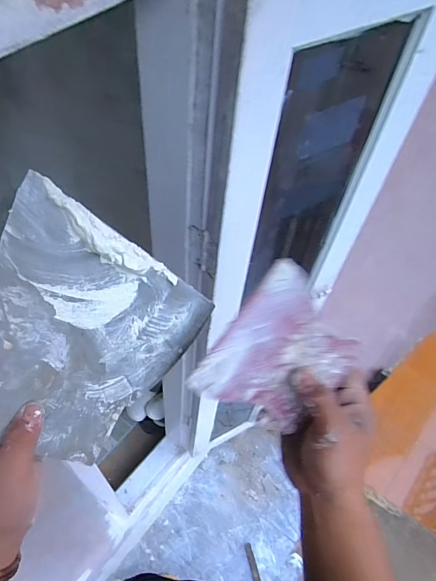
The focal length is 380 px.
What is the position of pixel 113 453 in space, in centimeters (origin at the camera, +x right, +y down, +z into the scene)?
(-47.9, 74.6, 158.0)

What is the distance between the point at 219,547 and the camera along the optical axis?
1641mm

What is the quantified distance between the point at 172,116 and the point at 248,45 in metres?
0.131

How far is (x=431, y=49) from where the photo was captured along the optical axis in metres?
0.588

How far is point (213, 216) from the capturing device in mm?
590

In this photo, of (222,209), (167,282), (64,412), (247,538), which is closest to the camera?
(64,412)

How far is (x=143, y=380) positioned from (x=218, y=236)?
0.314 metres

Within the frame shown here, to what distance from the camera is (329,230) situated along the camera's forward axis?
0.785m

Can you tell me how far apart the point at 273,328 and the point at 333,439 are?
0.322ft

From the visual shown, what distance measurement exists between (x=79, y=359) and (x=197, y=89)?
0.350 meters

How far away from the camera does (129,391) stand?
12.77 inches

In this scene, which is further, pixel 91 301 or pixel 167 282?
pixel 167 282

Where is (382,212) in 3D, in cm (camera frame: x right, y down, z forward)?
(45.4, -19.8, 124.3)

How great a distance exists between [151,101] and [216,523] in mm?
1835

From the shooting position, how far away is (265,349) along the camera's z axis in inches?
12.67

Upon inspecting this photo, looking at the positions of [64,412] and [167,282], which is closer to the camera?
[64,412]

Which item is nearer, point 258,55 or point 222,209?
point 258,55

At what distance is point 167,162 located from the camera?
577 millimetres

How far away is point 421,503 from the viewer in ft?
7.296

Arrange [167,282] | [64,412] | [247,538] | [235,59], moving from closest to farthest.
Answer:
[64,412] → [167,282] → [235,59] → [247,538]

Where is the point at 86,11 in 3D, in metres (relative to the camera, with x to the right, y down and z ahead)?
(-0.097, -0.191, 0.306)

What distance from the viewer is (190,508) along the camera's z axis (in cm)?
173.9
